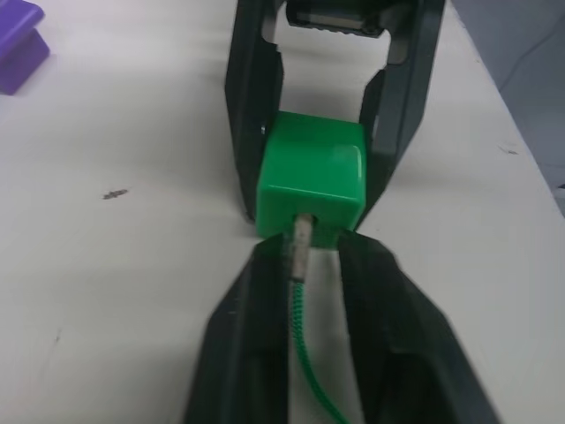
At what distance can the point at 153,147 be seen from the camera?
0.124 meters

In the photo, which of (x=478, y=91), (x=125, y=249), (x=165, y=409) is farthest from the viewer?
(x=478, y=91)

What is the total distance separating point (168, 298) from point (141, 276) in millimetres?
10

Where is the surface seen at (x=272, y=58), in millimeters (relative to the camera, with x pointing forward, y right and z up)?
(98, -3, 43)

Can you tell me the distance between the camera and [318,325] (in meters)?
0.094

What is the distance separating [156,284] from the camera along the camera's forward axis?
3.79 inches

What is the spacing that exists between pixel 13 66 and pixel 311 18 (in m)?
0.111

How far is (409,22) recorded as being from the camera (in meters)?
0.097

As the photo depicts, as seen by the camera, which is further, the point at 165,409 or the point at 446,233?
the point at 446,233

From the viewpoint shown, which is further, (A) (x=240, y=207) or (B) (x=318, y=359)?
(A) (x=240, y=207)

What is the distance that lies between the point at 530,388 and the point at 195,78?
0.518 ft

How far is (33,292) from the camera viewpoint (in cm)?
9.1

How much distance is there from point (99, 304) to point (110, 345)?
12mm

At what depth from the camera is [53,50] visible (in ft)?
0.487

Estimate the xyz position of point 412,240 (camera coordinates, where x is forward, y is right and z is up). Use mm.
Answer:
(114, 43, -10)

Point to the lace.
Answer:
[298,316]

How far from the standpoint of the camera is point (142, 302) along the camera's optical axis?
0.093 m

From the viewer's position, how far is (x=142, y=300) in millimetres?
93
